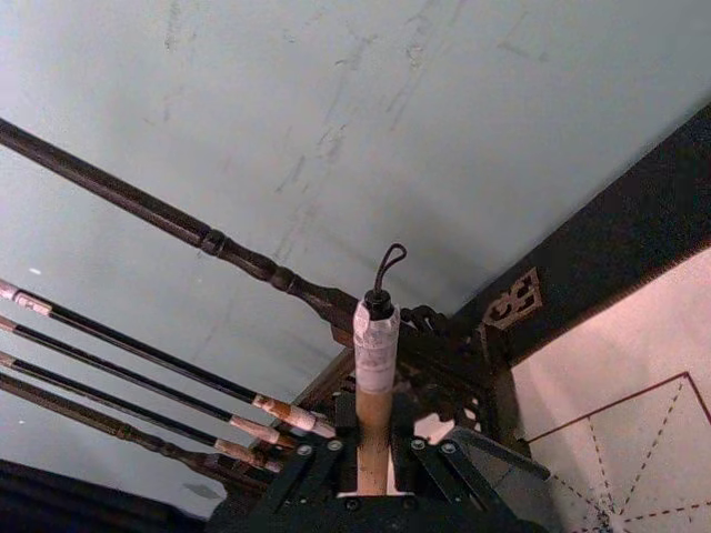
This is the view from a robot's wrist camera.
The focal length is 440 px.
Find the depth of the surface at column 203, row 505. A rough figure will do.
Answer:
Approximately 0.89 meters.
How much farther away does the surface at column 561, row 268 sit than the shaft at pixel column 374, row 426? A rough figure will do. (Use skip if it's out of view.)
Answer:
Approximately 0.14 meters.
